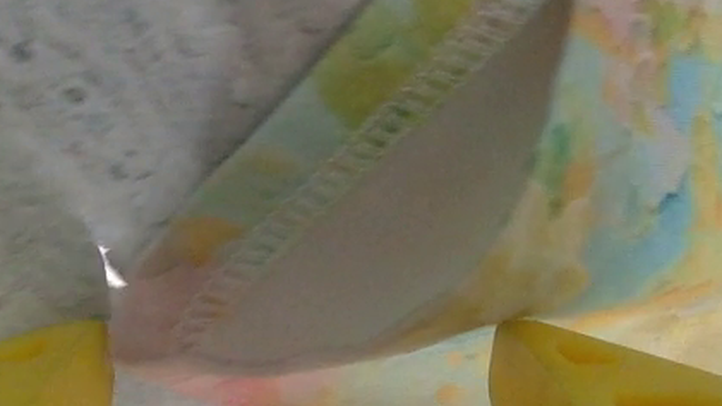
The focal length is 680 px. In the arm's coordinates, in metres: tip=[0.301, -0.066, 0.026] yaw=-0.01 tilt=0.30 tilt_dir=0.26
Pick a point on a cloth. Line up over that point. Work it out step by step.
Cloth: pixel (666, 223)
Going straight down, the gripper lands at: (284, 319)
Offset right in the picture ≈ 0.066 m
Offset up in the picture ≈ 0.007 m
Picture right, in the arm's axes = (cos(yaw), sin(yaw)) = (cos(-0.01), sin(-0.01)) = (1.000, -0.010)
Picture up, in the arm's axes = (-sin(yaw), cos(yaw)) = (0.010, 1.000)
Move = offset right · picture right + offset up · picture up = 0.066 · (1.000, -0.010) + 0.007 · (0.010, 1.000) = (0.066, 0.006) m
Goal = tip + move = (0.301, -0.066) + (0.066, 0.006) = (0.367, -0.060) m
Distance to move = √(0.066² + 0.006²) = 0.066 m
Lined up before moving (within 0.02 m)? 0.066 ≥ 0.02, so no
